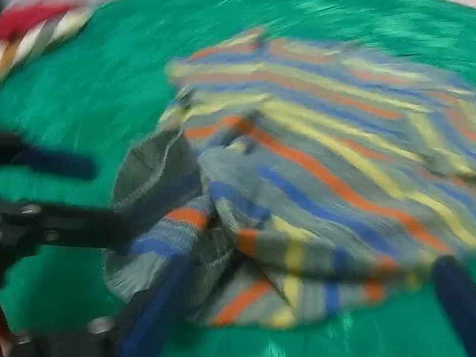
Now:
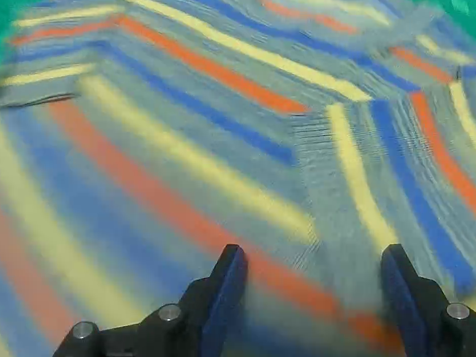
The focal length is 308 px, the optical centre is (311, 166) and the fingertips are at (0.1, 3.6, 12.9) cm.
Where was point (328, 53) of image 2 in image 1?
[398, 94]
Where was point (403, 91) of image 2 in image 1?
[443, 107]
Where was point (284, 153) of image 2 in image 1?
[400, 134]
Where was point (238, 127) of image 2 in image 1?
[372, 125]
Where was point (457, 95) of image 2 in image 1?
[470, 108]
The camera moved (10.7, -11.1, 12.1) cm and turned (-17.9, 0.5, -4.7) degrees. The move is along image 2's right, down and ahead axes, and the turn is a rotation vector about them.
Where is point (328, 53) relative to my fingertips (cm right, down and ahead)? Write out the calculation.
In image 1: (398, 94)
Lens distortion: too large to triangulate
Depth ≈ 19.7 cm
Right of the camera ≈ 1.1 cm
Down from the camera ≈ -7.6 cm
From the fingertips = (right, down, depth) − fingertips = (1.1, -7.6, 19.7) − (0.1, 3.6, 12.9) = (1.0, -11.2, 6.8) cm
Would closing now pinch that exact spot? no
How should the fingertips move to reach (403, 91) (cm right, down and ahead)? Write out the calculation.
In image 1: (443, 107)
Lens distortion: noticeable, but triangulation still works here
Corrected for the turn = (443, 107) rotated by (17.9, -0.5, 4.7) degrees = (464, 11)
Shift in y = 11 − 91 = -80 px
Pixels from centre = 11 − 166 = -155 px
Depth = (focal length × move down − pixels from centre × move ahead) ÷ shift = (308 × (-11.1) − (-155) × 12.1) ÷ (-80) = (-3418.8 − (-1875.5)) ÷ (-80) = -1543.3 ÷ (-80) = 19.3 cm
Right of the camera ≈ 6.1 cm
Down from the camera ≈ -5.0 cm
From the fingertips = (right, down, depth) − fingertips = (6.1, -5.0, 19.3) − (0.1, 3.6, 12.9) = (6.0, -8.6, 6.4) cm
Would closing now pinch that exact spot? no
